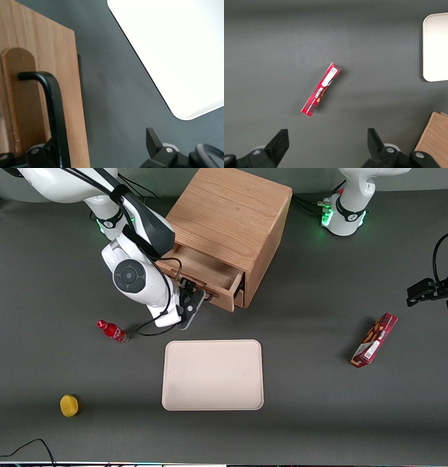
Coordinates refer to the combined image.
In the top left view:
Query: What three-part shift, in the hand's frame, reaches the black bar handle @ x=56, y=115?
Result: 3.4 cm to the left, 3.5 cm up, 4.8 cm back
